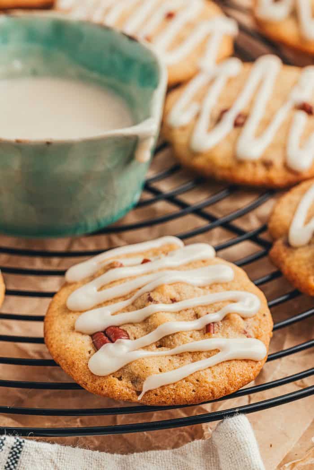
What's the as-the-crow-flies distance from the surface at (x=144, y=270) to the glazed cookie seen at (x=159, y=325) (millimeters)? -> 27mm.
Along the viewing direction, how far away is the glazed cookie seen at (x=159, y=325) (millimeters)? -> 295mm.
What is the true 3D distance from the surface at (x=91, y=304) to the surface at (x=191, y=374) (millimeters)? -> 43mm.
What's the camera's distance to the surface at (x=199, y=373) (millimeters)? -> 288mm.
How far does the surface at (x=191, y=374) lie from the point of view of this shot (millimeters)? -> 287mm.
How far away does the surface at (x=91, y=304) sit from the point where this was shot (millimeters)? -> 307mm.
